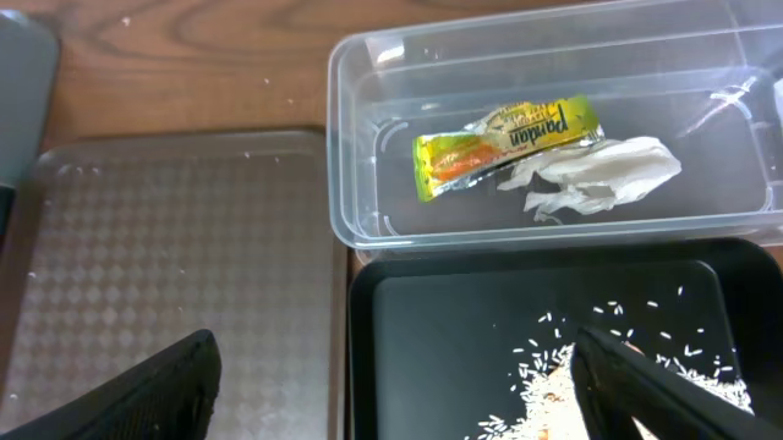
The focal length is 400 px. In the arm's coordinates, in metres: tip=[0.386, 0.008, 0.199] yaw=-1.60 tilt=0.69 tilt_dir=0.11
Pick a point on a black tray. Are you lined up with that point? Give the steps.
Black tray: at (444, 311)
Going straight down, the gripper lands at: (420, 334)
Gap right in the picture ≈ 0.017 m
Gap up in the picture ≈ 0.018 m
Picture right, in the arm's axes = (cos(yaw), sin(yaw)) = (cos(-1.60), sin(-1.60)) = (-0.029, -1.000)
Picture up, in the arm's axes = (-sin(yaw), cos(yaw)) = (1.000, -0.029)
Move = gap right × picture right + gap up × picture up = 0.017 × (-0.029, -1.000) + 0.018 × (1.000, -0.029) = (0.018, -0.018) m
Goal = tip + move = (0.386, 0.008) + (0.018, -0.018) = (0.404, -0.010) m
Length of the move = √(0.018² + (-0.018)²) = 0.025 m
Lined up (within 0.02 m)? 0.025 ≥ 0.02, so no
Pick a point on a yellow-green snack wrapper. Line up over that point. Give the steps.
Yellow-green snack wrapper: at (529, 127)
Going straight down, the gripper lands at: (420, 334)
Gap right in the picture ≈ 0.081 m
Gap up in the picture ≈ 0.146 m
Picture right, in the arm's axes = (cos(yaw), sin(yaw)) = (cos(-1.60), sin(-1.60)) = (-0.029, -1.000)
Picture up, in the arm's axes = (-sin(yaw), cos(yaw)) = (1.000, -0.029)
Move = gap right × picture right + gap up × picture up = 0.081 × (-0.029, -1.000) + 0.146 × (1.000, -0.029) = (0.144, -0.085) m
Goal = tip + move = (0.386, 0.008) + (0.144, -0.085) = (0.530, -0.077) m
Length of the move = √(0.144² + (-0.085)²) = 0.167 m
Lined up already (within 0.02 m)? 0.167 ≥ 0.02, so no
